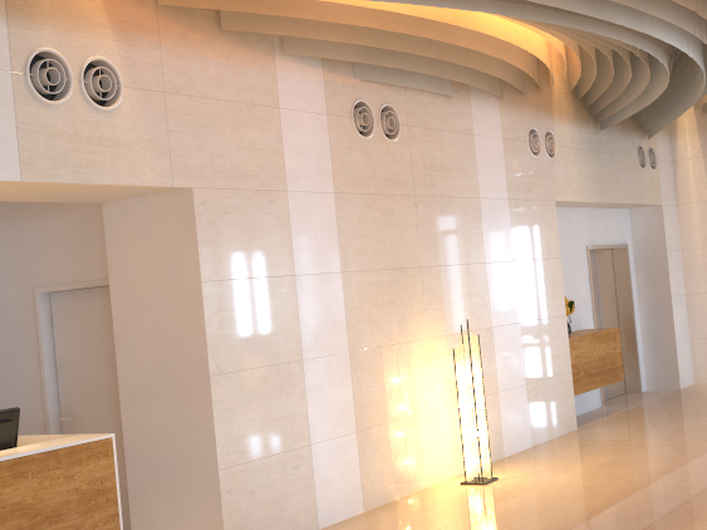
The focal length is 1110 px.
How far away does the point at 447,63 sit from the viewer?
1030 centimetres

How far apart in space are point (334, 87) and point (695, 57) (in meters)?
3.12

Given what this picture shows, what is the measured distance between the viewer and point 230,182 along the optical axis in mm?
8127

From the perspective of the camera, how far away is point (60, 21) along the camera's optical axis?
703cm

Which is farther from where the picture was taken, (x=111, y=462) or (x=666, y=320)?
(x=666, y=320)

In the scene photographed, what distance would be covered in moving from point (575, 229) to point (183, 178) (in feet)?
24.5

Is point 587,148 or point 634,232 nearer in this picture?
point 587,148

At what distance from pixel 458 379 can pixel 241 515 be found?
2650 millimetres

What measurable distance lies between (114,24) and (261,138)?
150 cm

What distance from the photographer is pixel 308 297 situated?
28.6 ft

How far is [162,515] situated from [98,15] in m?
3.47

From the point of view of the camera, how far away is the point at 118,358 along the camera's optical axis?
8294mm

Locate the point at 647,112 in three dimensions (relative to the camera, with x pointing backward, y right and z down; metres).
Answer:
(-14.06, 3.78, -1.97)

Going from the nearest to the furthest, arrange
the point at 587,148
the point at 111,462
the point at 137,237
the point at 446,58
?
the point at 111,462 → the point at 137,237 → the point at 446,58 → the point at 587,148

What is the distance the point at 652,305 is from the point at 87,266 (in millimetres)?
9163

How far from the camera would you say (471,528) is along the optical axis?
8.01 meters

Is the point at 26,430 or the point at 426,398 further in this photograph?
the point at 426,398

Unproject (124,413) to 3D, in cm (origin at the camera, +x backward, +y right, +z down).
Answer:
(-828, -164, 108)

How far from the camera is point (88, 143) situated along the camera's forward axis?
7.11 m

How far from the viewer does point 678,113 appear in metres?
13.0

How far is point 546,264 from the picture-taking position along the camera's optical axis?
39.9 feet

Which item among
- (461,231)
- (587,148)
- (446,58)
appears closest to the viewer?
(446,58)

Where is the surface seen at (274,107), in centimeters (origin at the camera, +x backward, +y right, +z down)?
(-861, -60, -120)
